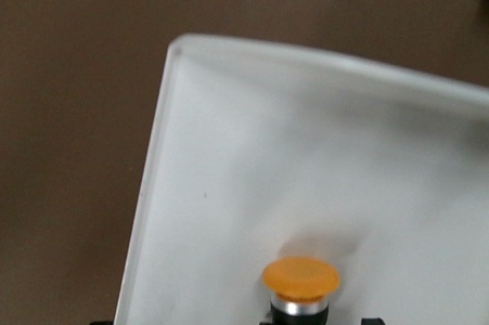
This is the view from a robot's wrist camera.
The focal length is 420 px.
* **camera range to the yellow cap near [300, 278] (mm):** 223
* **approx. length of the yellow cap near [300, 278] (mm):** 42
